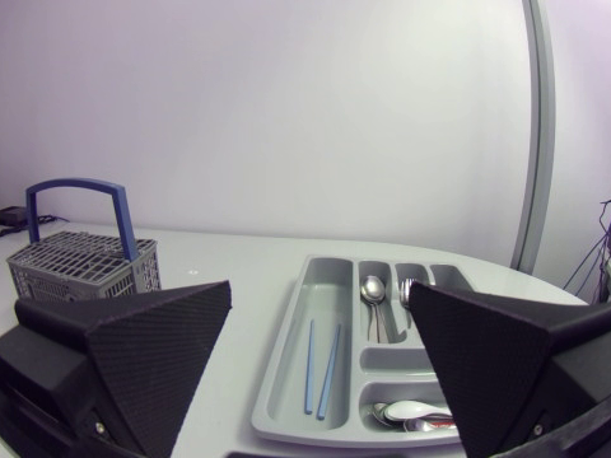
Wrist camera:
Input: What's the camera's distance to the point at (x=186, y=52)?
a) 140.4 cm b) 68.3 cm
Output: b
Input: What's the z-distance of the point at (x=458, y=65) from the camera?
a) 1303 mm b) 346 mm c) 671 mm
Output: c
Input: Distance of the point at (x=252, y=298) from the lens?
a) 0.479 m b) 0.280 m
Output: a
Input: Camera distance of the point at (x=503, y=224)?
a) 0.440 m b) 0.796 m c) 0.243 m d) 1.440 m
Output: b
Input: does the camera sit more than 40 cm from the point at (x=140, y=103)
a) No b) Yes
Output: b
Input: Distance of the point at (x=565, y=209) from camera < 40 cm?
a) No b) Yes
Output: a
